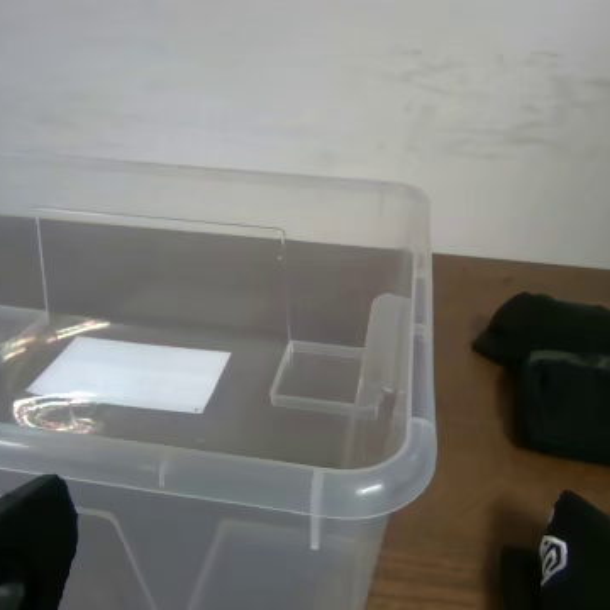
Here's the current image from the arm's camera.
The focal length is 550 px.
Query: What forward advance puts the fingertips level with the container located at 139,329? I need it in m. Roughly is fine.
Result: 0.32 m
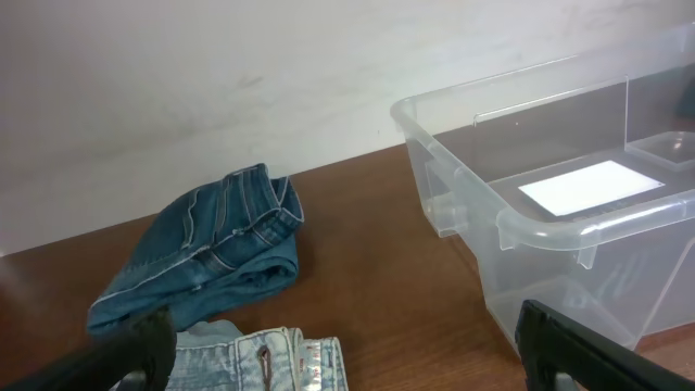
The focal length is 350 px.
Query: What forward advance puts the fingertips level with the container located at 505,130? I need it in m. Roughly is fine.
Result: 0.34 m
